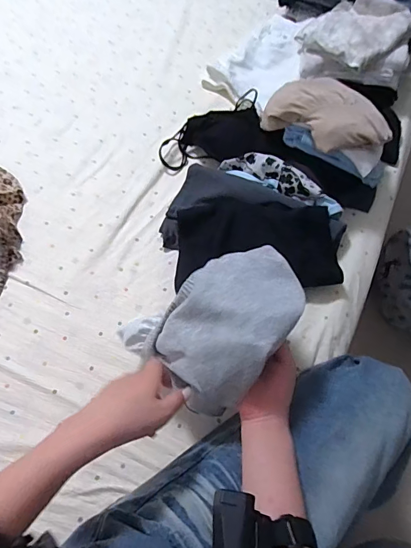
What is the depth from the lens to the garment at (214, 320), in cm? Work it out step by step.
Edge pixels: (289, 264), (187, 406)
True size across the view ≈ 20.9 cm
Size in the image = √((289 − 187)² + (406 − 264)²) = 175 px
Focal length ≈ 390 px
Distance from the camera = focal length × true size ÷ size in the image = 390 × 20.9 ÷ 175 = 46.6 cm
